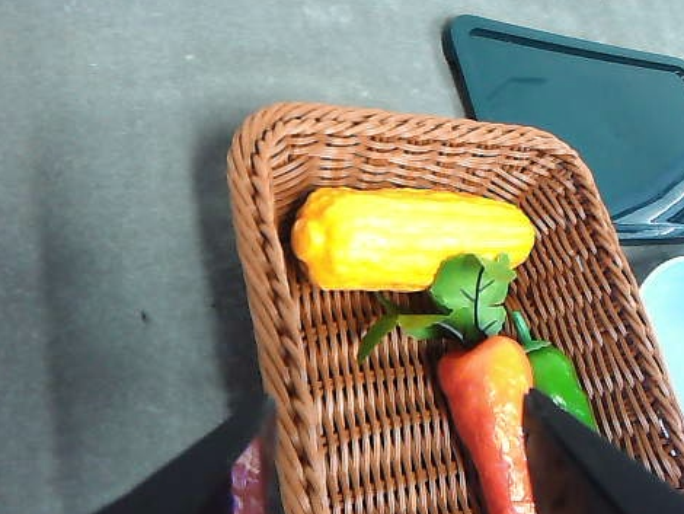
**Question:** how far away is the point at 83,155 from the camera in this shot
Report lengths in meters. A rough figure will do. Leave out the unit.
**Answer:** 0.30

**Question:** Need the closer of the point at 431,259 and the point at 44,494 to the camera.
**Answer:** point at 44,494

**Question:** Depth of the point at 437,262 from the viewer (meters)? A rough figure will do. Leave out the unit.
**Answer:** 0.29

**Question:** Give an estimate of the distance between the point at 264,449 and the point at 44,494. Report lengths in meters. A rough figure will do. Leave out the unit.
**Answer:** 0.16

**Question:** Distance of the point at 432,150 from the lens (meters)? A rough figure will do. Leave out the unit.
**Answer:** 0.31

**Question:** Please report the distance between the lens and the point at 530,321. Report lengths in meters. A rough figure will do. Leave out the unit.
**Answer:** 0.35

**Question:** Range to the point at 264,449 (meters)? A rough figure will do. Leave out the unit.
**Answer:** 0.11

**Question:** Please compute the straight-line distance between the point at 432,150 and the point at 530,321. Report lengths in meters. A rough figure will do. Leave out the unit.
**Answer:** 0.11

